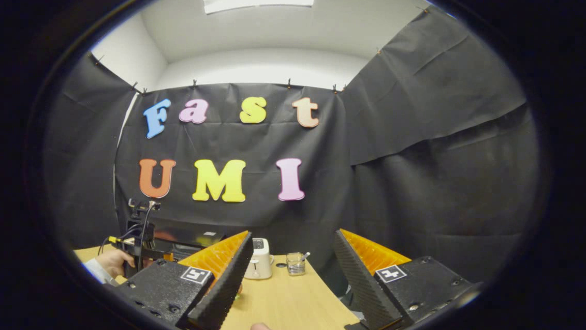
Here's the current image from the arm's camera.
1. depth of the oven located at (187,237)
56.2 centimetres
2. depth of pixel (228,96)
113.8 centimetres
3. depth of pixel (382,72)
72.3 centimetres
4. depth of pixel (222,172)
104.1 centimetres
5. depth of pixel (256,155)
112.3 centimetres
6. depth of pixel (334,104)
128.3 centimetres
